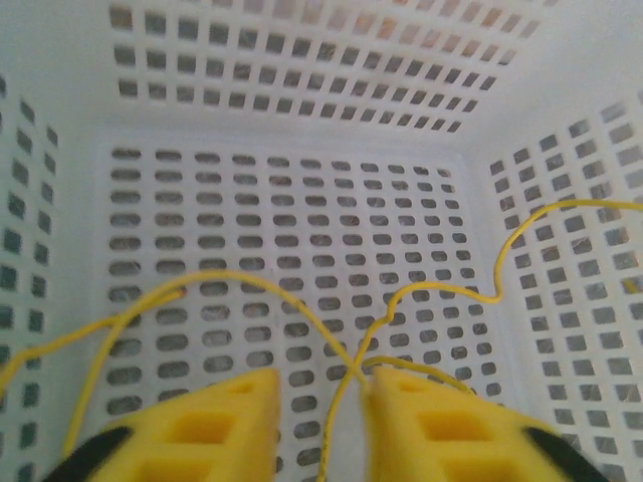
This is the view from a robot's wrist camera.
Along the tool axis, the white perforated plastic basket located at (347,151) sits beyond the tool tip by 0.13 meters.
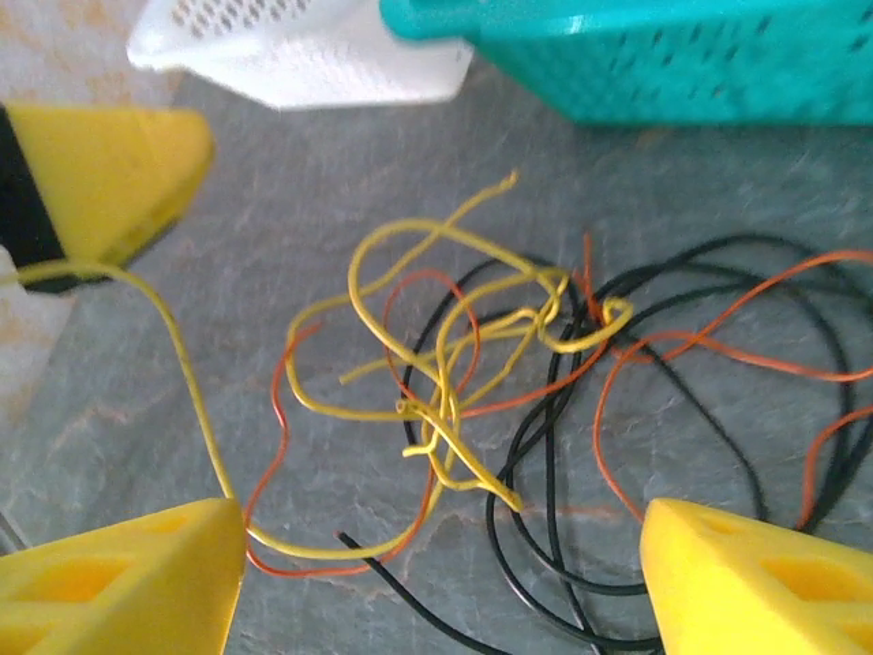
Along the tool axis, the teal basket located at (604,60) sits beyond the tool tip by 0.15 meters.
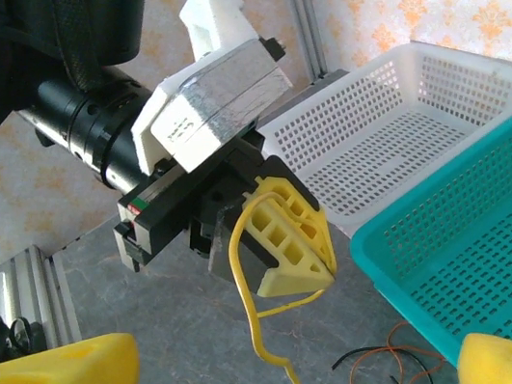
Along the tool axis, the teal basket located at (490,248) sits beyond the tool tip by 0.32 meters.
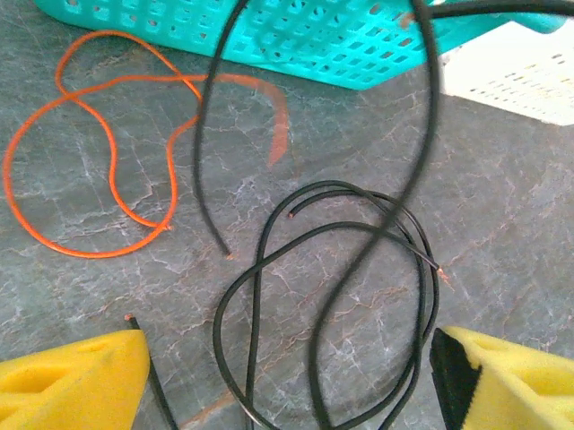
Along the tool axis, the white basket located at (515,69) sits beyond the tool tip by 0.19 meters.
